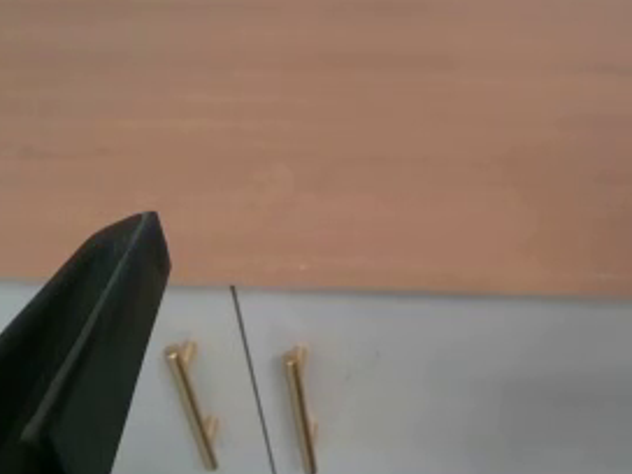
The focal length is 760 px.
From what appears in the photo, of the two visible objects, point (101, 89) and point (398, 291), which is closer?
point (398, 291)

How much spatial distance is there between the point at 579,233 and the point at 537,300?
1.94 inches

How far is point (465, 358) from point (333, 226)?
131mm

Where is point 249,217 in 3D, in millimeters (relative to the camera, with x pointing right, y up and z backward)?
(-41, 12, -495)

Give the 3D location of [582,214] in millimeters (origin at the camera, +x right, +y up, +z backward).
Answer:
(171, 14, -475)

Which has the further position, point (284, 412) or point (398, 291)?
point (284, 412)

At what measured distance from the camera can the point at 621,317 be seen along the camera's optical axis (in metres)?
0.47

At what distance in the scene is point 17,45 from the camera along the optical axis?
27.97 inches

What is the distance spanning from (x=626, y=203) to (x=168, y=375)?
0.34 meters

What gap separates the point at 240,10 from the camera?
74.1 cm

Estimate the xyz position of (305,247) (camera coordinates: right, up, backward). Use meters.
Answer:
(-0.005, -0.007, -0.469)

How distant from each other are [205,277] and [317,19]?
344 millimetres

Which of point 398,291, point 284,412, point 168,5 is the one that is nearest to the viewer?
point 398,291

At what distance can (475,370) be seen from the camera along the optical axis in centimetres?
52.1

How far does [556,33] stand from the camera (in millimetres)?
675

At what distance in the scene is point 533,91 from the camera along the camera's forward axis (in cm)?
59.7

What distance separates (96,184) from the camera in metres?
0.54

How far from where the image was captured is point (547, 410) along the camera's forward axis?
0.54m

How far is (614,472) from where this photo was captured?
1.963 feet

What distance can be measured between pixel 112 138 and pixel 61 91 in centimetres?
9.0

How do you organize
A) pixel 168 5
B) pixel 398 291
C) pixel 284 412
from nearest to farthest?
pixel 398 291 → pixel 284 412 → pixel 168 5

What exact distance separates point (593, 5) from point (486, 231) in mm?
367

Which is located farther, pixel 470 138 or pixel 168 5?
pixel 168 5
